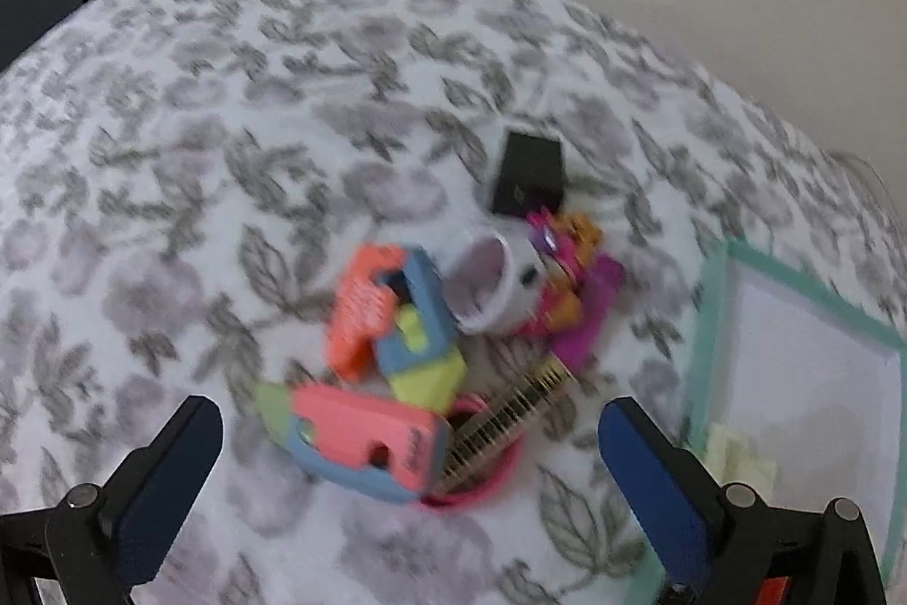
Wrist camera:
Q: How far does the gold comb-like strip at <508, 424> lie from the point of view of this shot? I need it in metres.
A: 0.180 m
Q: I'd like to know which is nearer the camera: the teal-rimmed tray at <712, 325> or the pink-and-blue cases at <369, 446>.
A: the pink-and-blue cases
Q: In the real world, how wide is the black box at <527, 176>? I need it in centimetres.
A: 4.1 cm
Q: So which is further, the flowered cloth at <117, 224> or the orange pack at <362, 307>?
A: the flowered cloth
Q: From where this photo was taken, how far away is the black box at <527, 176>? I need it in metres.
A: 0.247 m
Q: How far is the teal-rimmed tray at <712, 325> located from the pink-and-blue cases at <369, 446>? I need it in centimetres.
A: 19.2 cm
